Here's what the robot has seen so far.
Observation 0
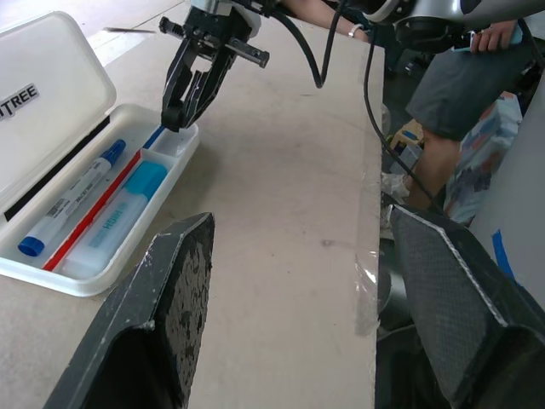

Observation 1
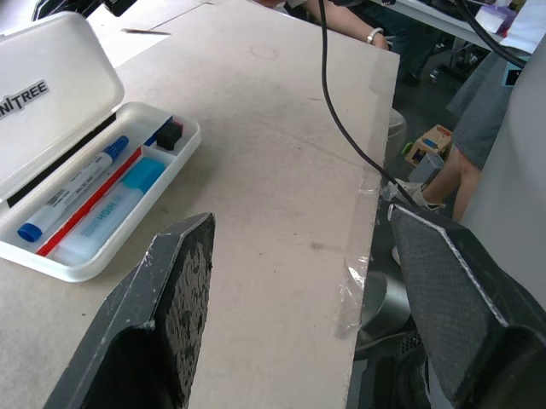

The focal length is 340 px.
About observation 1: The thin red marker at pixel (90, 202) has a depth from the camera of 26 cm.
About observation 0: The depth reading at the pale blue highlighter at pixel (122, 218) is 25 cm.
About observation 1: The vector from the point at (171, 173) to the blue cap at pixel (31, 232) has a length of 11 cm.
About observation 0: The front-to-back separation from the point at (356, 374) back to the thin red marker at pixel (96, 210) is 4 cm.
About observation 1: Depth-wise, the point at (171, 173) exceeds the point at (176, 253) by 23 cm.
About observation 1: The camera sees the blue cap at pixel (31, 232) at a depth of 24 cm.
